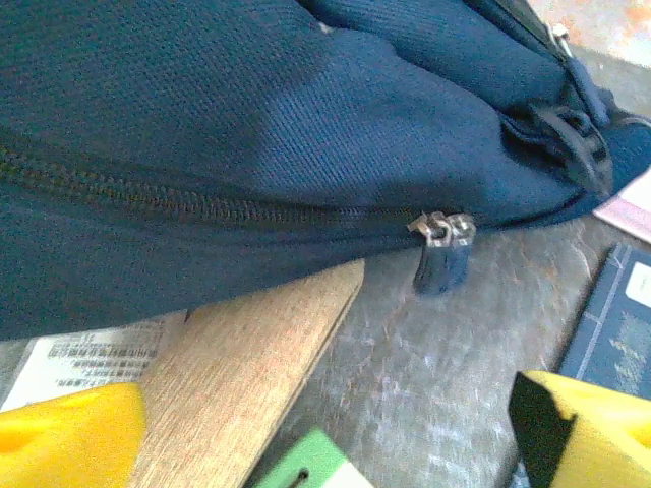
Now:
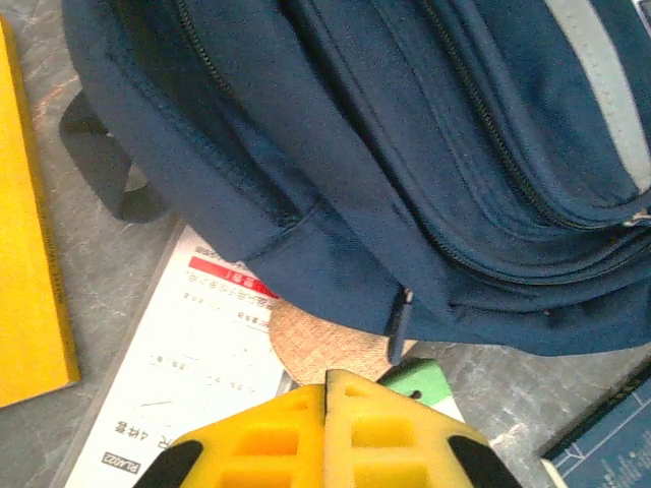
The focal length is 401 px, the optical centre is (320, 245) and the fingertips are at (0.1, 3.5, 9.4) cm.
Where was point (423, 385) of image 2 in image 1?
[309, 460]
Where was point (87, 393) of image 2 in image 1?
out of view
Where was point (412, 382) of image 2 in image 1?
[294, 462]
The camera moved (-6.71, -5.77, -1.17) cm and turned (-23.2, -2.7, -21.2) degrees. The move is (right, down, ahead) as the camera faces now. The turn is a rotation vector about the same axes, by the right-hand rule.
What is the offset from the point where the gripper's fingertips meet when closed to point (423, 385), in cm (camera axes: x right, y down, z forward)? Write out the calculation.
Same point in image 1: (309, 460)
Lens distortion: small
Without the rotation = (309, 460) rotated by (23.2, 2.7, 21.2) degrees = (288, 270)
Disparity in x = 288 - 423 = -135 px
Pixels from centre = 288 - 320 = -32 px
Depth = (focal length * move right - pixels from centre * move ahead) / disparity = (401 * (-6.71) - (-32) * (-1.17)) / (-135) = (-2690.71 - 37.44) / (-135) = -2728.15 / (-135) = 20.2 cm
Right of the camera = (x - centre x) * depth / focal length = (423 - 320) * 20.2 / 401 = 5.2 cm
Down from the camera = (y - centre y) * depth / focal length = (385 - 245) * 20.2 / 401 = 7.1 cm
From the fingertips = (right, down, depth) - fingertips = (5.2, 7.1, 20.2) - (0.1, 3.5, 9.4) = (5.1, 3.6, 10.8) cm
If I closed now, would that point be between the fingertips? no
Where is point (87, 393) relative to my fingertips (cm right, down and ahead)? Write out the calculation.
Same point in image 1: out of view, so can't triangulate
Estimated depth ~ 19.3 cm
Right of the camera ~ -11.3 cm
Down from the camera ~ 7.3 cm
From the fingertips = (right, down, depth) - fingertips = (-11.3, 7.3, 19.3) - (0.1, 3.5, 9.4) = (-11.4, 3.8, 9.9) cm
If I closed now, would that point be between the fingertips? no
